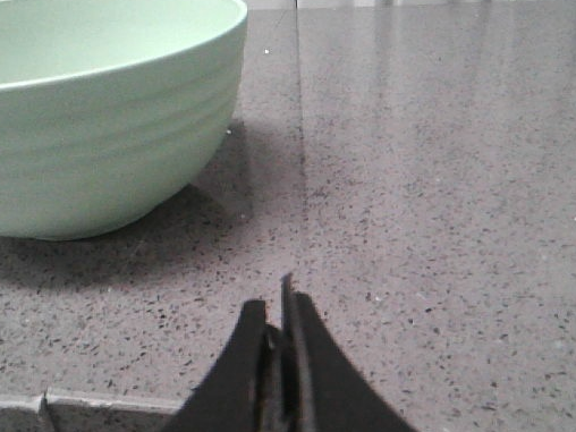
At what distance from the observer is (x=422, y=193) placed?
0.996 feet

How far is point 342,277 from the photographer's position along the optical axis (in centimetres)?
24.5

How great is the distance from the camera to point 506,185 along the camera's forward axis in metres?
0.306

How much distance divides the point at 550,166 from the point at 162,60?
0.229m

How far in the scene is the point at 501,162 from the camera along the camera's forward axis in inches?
12.98

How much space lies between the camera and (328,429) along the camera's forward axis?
71 mm

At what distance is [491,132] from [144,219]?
227mm

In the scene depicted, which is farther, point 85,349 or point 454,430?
point 85,349

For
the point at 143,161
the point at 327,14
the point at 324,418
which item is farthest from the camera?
the point at 327,14

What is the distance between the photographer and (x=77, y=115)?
0.649ft

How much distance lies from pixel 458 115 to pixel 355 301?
0.214 metres

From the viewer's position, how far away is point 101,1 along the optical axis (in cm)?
34.8

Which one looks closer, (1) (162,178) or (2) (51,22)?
(1) (162,178)

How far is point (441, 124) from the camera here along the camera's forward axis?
38.1cm

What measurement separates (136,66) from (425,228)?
0.155m

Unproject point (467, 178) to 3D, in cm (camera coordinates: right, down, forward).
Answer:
(10.0, -2.1, 31.4)

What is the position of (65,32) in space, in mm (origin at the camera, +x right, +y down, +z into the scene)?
(-143, -118, 351)

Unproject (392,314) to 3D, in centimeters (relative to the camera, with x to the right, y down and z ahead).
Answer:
(4.1, 3.9, 22.5)

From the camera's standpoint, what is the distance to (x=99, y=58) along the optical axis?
0.360 meters

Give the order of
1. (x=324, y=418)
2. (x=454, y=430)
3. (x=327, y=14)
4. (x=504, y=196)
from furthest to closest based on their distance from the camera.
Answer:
(x=327, y=14), (x=504, y=196), (x=454, y=430), (x=324, y=418)

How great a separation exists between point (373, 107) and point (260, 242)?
0.191 meters

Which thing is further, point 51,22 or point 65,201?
point 51,22
